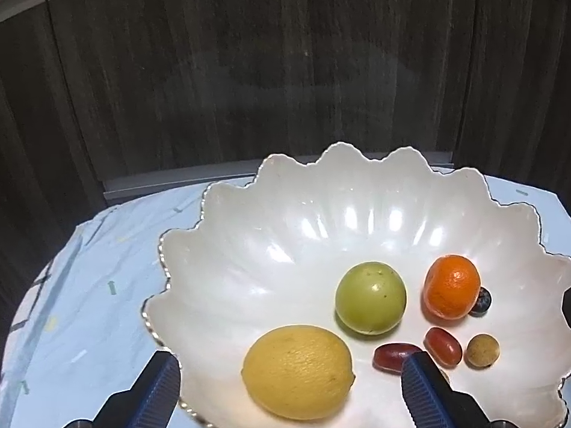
1. If a sheet were pulled sideways across the picture so it covered the blueberry before the yellow fruit located at (296, 371), which side would it come from, right or left?
(a) left (b) right
b
2. Sweeping your eyes across the image from left to right, which do you reach first, the green fruit located at (370, 295) or the blueberry?
(a) the green fruit (b) the blueberry
a
